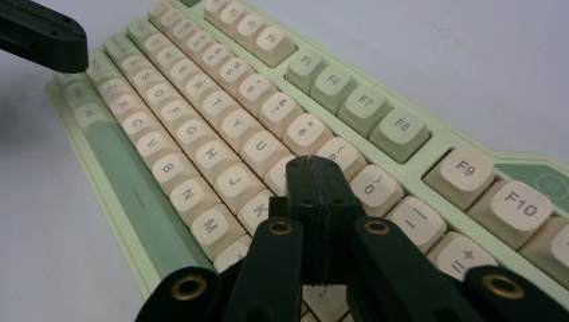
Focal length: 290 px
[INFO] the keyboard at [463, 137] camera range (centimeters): 11.7
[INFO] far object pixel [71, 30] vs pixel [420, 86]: pixel [420, 86]
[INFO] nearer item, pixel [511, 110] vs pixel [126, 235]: pixel [126, 235]
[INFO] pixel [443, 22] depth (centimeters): 19.4
